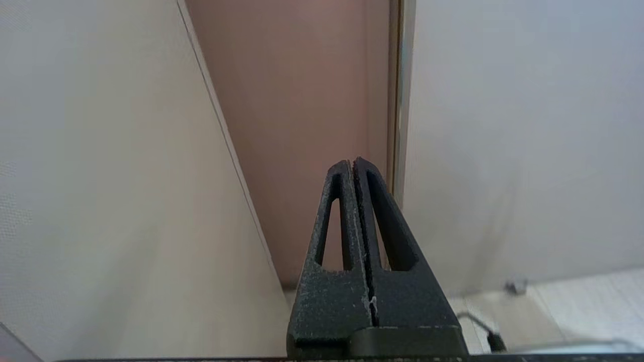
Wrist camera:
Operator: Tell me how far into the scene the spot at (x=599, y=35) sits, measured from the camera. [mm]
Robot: approx. 562 mm
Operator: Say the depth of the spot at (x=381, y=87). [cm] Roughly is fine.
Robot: approx. 66 cm
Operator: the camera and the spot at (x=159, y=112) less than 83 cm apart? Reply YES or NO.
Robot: YES
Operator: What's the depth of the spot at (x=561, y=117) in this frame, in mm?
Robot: approx. 649 mm
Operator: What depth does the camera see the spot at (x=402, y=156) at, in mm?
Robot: approx. 688 mm
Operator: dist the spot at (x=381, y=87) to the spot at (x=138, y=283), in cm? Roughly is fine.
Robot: approx. 54 cm
